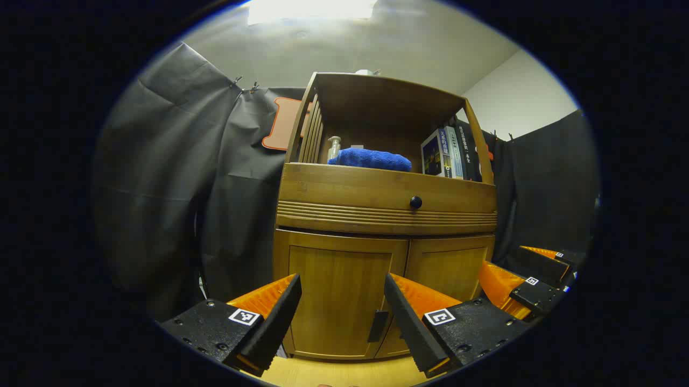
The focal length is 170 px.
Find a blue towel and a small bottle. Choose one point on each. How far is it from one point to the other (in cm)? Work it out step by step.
Blue towel: at (355, 157), depth ≈ 38.7 cm
Small bottle: at (336, 145), depth ≈ 59.3 cm
Difference in the image plane ≈ 11.6 cm
Depth difference = 59.3 − 38.7 = 20.6 cm
Straight-line distance = √(difference in the image plane² + depth difference²) = √(11.6² + 20.6²) = 23.6 cm
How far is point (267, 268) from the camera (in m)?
0.613
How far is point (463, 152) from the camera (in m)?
0.449
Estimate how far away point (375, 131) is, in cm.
75.9
